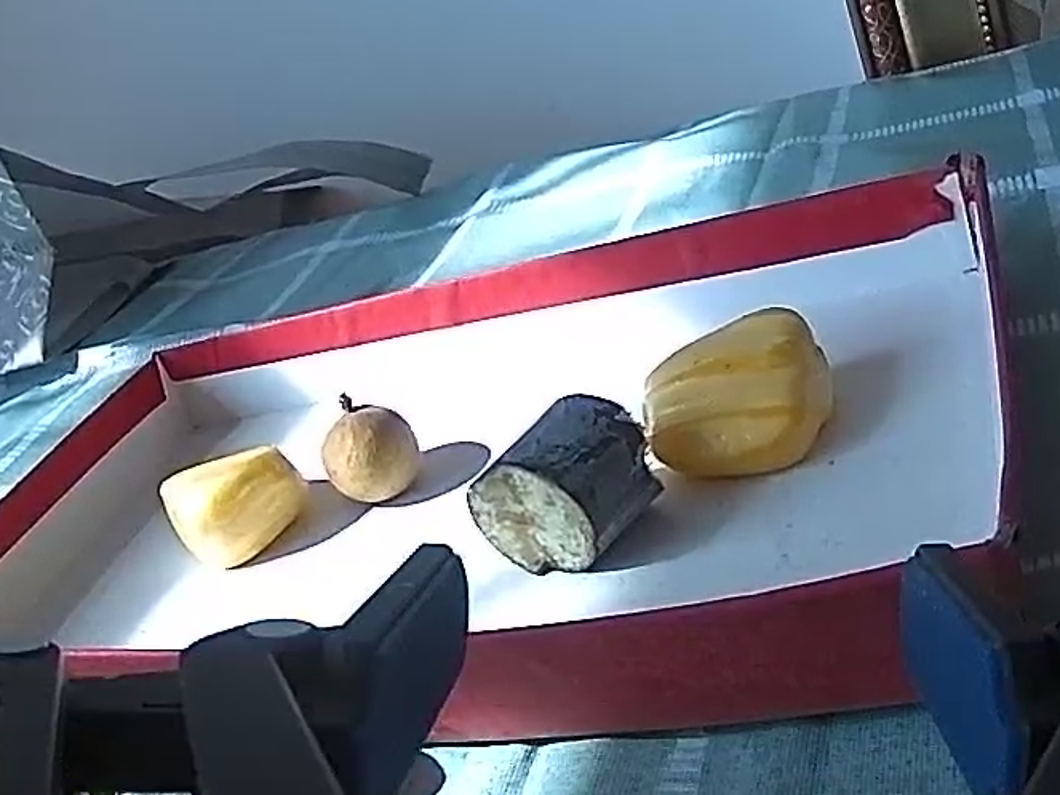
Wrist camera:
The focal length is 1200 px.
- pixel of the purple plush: can't see any purple plush
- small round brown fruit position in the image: [371, 451]
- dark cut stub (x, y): [563, 503]
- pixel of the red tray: [635, 683]
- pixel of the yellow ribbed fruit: [742, 391]
